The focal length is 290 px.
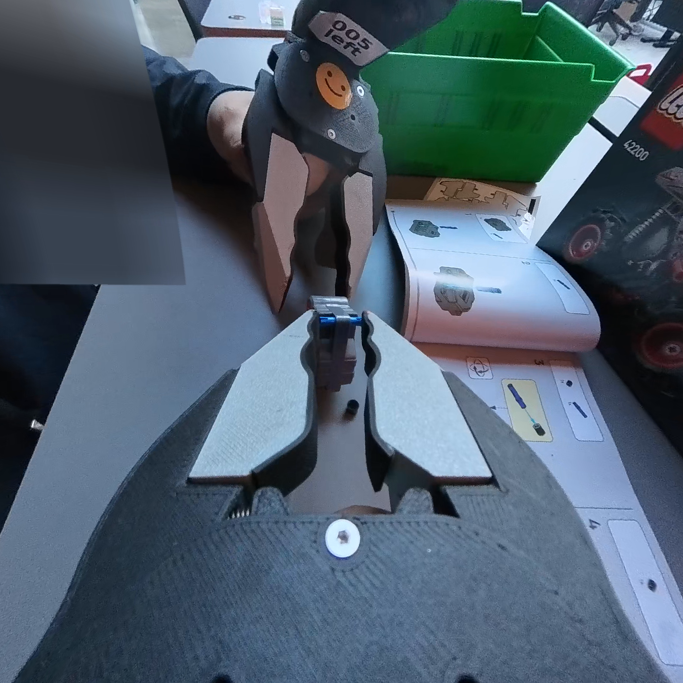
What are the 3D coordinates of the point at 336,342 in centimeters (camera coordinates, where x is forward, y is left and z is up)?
(15.4, 0.3, -0.1)

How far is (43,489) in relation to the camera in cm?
15.4

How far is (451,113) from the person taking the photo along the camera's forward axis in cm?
26.6

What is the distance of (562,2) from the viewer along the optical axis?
39.31 inches

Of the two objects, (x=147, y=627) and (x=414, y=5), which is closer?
(x=147, y=627)

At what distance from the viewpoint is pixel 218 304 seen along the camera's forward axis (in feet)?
0.731

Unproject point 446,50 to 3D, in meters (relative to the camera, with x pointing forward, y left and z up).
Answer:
(0.370, -0.136, 0.376)

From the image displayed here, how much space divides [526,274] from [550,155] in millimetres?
185

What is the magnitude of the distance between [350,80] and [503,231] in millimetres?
181

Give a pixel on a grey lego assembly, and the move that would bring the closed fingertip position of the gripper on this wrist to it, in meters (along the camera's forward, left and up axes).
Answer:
[334,354], offset (0.004, 0.003, -0.021)

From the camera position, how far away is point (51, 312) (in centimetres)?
22.6

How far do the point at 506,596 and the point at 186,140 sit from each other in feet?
1.107

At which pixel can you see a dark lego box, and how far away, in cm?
(646, 258), 17.4 cm

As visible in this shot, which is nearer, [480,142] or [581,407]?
[581,407]

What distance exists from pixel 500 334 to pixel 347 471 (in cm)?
13.0

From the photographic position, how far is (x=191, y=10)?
79.9 centimetres

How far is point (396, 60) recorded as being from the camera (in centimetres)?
23.3

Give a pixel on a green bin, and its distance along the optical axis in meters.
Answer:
(480, 92), 0.249 meters

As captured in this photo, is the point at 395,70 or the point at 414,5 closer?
the point at 414,5

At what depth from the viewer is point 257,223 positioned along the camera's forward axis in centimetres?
16.9
